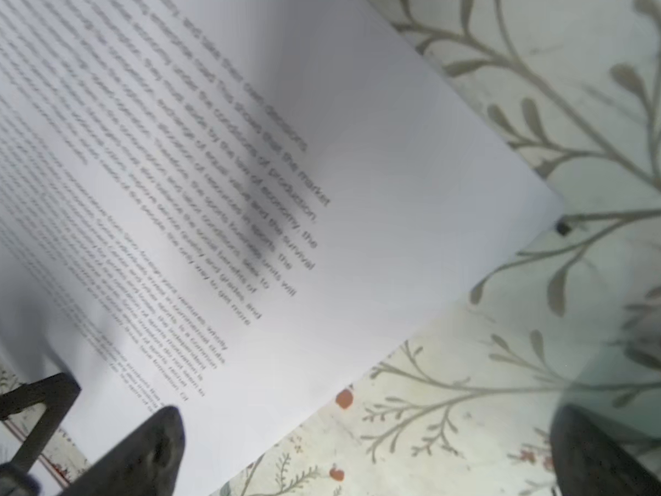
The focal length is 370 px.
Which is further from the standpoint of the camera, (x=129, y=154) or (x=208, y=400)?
(x=208, y=400)

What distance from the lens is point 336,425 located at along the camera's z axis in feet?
0.440

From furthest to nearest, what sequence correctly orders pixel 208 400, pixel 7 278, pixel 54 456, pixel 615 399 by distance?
pixel 54 456 → pixel 7 278 → pixel 208 400 → pixel 615 399

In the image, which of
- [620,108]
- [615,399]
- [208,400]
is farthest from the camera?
[208,400]

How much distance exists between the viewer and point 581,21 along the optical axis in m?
0.059

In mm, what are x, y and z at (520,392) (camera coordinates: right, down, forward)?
(50, 35, 94)

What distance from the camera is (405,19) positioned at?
7.3 cm

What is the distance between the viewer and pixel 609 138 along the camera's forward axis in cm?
6.3

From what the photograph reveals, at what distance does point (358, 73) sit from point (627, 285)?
0.238ft

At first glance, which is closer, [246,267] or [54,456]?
[246,267]

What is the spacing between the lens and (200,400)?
0.560ft

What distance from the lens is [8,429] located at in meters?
0.308

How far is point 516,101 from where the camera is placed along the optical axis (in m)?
0.069

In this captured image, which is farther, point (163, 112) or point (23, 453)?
point (23, 453)

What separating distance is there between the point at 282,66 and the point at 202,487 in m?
0.194

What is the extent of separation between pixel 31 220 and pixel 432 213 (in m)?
0.182

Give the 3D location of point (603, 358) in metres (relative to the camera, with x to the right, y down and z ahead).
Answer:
(0.063, 0.024, 0.080)

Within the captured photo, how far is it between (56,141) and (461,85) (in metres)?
0.149

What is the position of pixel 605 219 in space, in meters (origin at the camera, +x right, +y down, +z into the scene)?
(0.056, -0.005, 0.069)

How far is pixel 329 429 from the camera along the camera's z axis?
5.39 inches

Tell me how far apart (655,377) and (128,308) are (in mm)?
181

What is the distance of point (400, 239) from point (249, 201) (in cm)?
4.8

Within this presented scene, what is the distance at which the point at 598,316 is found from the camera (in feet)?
0.253
